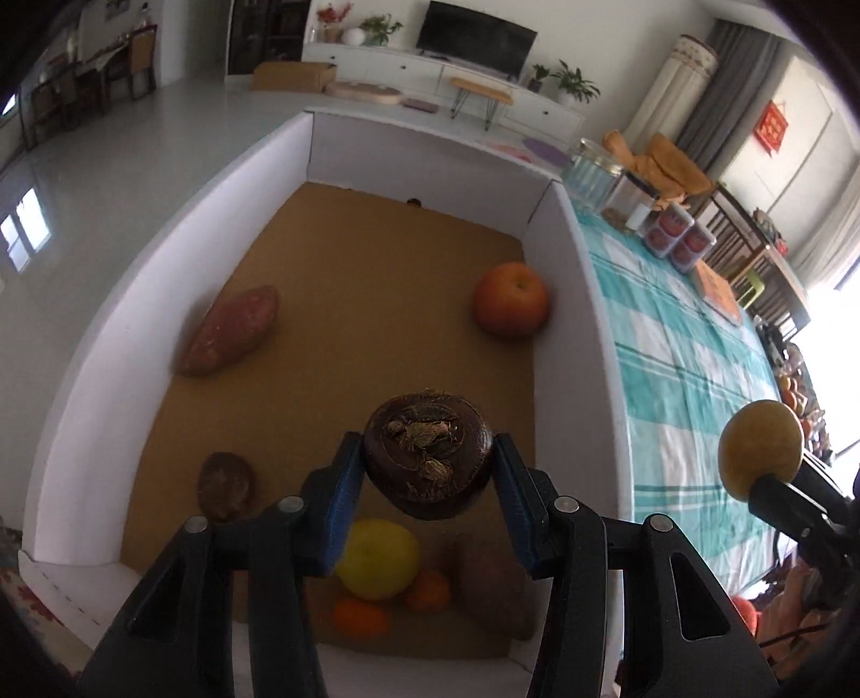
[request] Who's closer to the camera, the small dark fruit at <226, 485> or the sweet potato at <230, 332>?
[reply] The small dark fruit.
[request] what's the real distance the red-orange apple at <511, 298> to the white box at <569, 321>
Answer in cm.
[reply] 5.0 cm.
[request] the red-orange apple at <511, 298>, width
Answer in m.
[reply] 0.065 m.
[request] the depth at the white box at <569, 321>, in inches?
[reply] 9.3 in.
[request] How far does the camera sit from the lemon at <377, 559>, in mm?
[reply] 144 mm.
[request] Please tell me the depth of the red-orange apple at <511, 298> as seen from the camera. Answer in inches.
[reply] 10.0 in.
